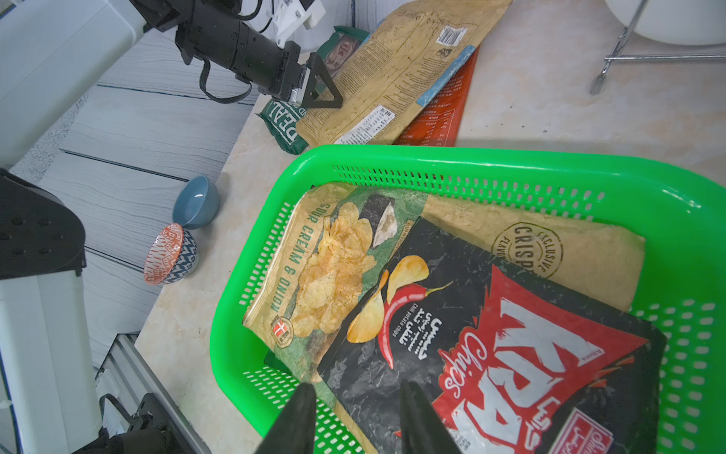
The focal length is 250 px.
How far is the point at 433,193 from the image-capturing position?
9.72 inches

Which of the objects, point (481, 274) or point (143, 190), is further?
point (143, 190)

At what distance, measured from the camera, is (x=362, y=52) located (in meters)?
0.419

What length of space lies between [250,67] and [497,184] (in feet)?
1.038

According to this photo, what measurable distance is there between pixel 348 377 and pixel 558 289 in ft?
0.521

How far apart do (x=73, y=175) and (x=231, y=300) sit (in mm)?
452

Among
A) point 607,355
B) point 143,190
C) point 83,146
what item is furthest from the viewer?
point 143,190

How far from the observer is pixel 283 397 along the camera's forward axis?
0.784ft

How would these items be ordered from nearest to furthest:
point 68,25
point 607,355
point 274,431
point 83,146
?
point 274,431 < point 607,355 < point 68,25 < point 83,146

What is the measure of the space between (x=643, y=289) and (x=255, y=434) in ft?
1.337

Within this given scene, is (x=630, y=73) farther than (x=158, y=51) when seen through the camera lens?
No

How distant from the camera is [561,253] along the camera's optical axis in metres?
0.173

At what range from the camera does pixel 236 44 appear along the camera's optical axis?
0.986 feet

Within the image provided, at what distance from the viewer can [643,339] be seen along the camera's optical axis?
0.141 meters

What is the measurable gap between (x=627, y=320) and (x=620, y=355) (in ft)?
0.064

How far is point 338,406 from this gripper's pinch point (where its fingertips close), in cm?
14.4

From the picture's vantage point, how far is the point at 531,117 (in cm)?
28.6

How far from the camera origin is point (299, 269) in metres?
0.266

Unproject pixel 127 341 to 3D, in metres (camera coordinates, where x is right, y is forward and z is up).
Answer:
(-0.480, 0.528, -0.191)

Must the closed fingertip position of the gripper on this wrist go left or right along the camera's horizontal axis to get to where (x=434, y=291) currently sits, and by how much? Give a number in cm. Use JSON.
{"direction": "right", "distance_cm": 5.7}

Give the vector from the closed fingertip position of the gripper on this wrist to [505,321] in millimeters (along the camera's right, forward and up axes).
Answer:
(95, 69, 3)

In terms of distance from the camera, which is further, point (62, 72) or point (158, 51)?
point (158, 51)

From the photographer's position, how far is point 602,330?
0.146 meters

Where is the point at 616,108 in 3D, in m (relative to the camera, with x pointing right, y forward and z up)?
(0.254, 0.249, 0.123)

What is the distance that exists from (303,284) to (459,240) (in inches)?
6.11

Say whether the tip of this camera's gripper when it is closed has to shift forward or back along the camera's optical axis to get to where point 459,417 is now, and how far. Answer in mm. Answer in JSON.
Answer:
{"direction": "forward", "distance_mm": 62}

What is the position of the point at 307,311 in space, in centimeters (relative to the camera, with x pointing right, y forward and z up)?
(-5.1, 25.5, -6.5)
